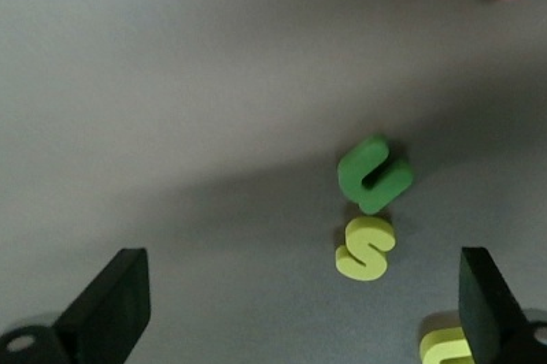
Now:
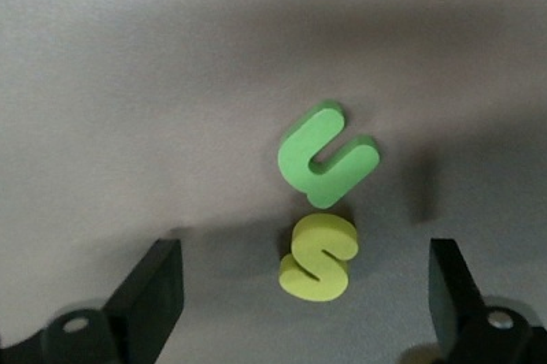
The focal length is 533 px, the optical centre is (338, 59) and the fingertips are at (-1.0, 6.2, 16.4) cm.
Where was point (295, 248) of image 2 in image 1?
[348, 242]
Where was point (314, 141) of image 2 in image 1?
[366, 167]
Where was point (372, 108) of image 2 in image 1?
[410, 141]
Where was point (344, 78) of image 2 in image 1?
[389, 120]
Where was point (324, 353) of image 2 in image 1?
[364, 317]
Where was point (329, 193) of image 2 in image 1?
[375, 203]
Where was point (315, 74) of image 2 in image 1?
[368, 117]
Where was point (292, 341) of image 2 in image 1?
[341, 309]
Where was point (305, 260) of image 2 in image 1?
[355, 250]
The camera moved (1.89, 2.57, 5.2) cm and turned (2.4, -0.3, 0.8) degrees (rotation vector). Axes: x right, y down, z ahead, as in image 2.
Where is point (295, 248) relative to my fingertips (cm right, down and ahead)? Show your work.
In image 1: (348, 242)
Lens distortion: small
Without the rotation = (348, 242) rotated by (-2.4, 0.3, -0.8) degrees = (354, 267)
Disparity in x = 354 − 295 = 59 px
Pixels from centre = 354 − 338 = 16 px
Depth = (focal length × move right − pixels from centre × move ahead) / disparity = (533 × 1.89 − 16 × 5.2) / 59 = (1007.37 − 83.2) / 59 = 924.17 / 59 = 15.7 cm
Right of the camera = (x − centre x) × depth / focal length = (295 − 338) × 15.7 / 533 = -1.3 cm
Down from the camera = (y − centre y) × depth / focal length = (248 − 59) × 15.7 / 533 = 5.6 cm
Offset = (right, down, depth) − fingertips = (-1.3, 5.6, 15.7) − (-1.0, 6.2, 16.4) = (-0.3, -0.6, -0.7) cm
If I closed now, would that point be between the fingertips? yes
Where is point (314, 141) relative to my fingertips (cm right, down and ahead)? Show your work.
In image 1: (366, 167)
Lens distortion: small
Without the rotation = (366, 167) rotated by (-2.4, 0.3, -0.8) degrees = (371, 190)
Disparity in x = 371 − 314 = 57 px
Pixels from centre = 371 − 338 = 33 px
Depth = (focal length × move right − pixels from centre × move ahead) / disparity = (533 × 1.89 − 33 × 5.2) / 57 = (1007.37 − 171.6) / 57 = 835.77 / 57 = 14.7 cm
Right of the camera = (x − centre x) × depth / focal length = (314 − 338) × 14.7 / 533 = -0.7 cm
Down from the camera = (y − centre y) × depth / focal length = (141 − 59) × 14.7 / 533 = 2.3 cm
Offset = (right, down, depth) − fingertips = (-0.7, 2.3, 14.7) − (-1.0, 6.2, 16.4) = (0.3, -3.9, -1.7) cm
If I closed now, would that point be between the fingertips? no
